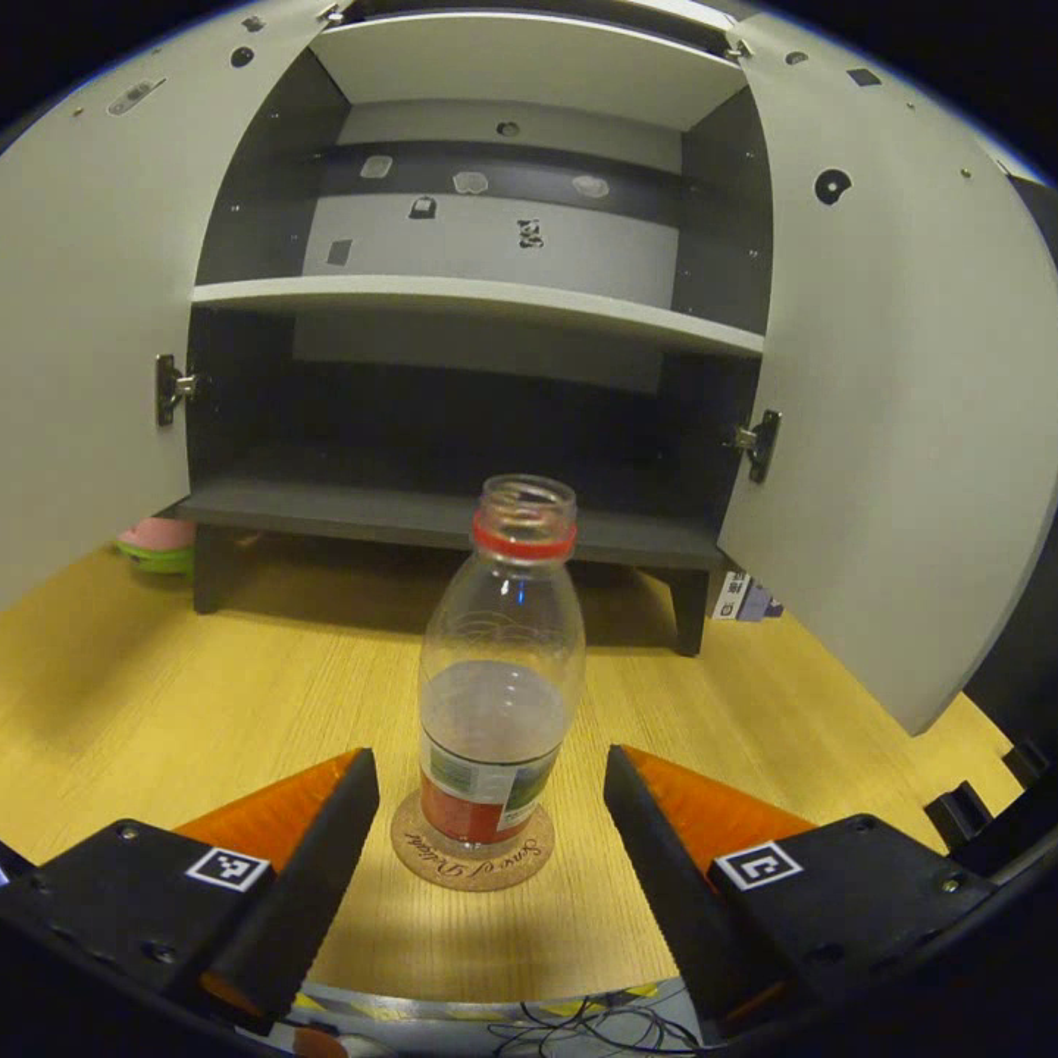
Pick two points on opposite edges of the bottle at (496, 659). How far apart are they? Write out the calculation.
True span ≈ 5.2 cm
Opposite edges: (420, 659), (584, 659)
Span in the image = 584 - 420 = 164 px
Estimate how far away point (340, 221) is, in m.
0.47
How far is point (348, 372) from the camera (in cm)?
52.1
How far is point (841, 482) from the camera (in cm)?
22.2
